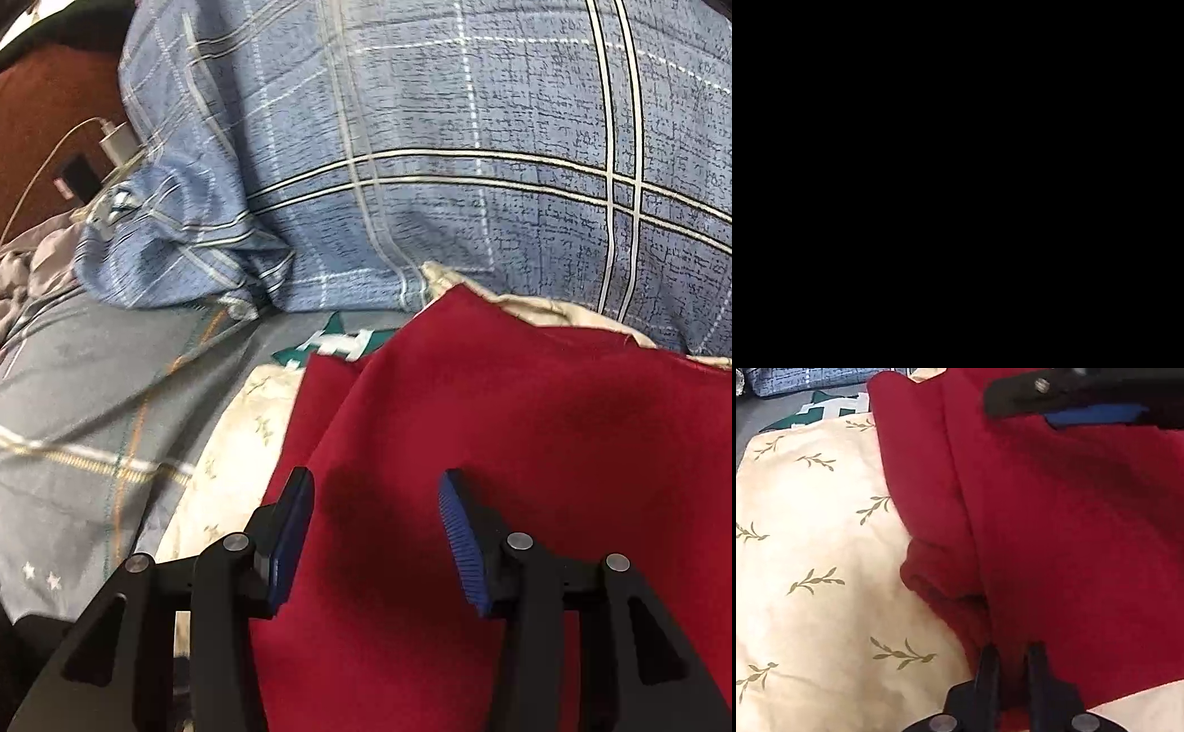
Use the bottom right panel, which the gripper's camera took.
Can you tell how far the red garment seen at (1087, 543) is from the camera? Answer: 140 millimeters
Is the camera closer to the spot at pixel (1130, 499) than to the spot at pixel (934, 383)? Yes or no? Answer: yes
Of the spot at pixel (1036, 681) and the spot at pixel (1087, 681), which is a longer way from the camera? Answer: the spot at pixel (1087, 681)
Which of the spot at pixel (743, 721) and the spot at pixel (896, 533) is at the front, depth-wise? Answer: the spot at pixel (743, 721)
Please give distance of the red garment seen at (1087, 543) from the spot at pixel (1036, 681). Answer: 68 millimeters
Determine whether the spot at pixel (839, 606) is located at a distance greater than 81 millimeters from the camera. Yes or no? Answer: yes
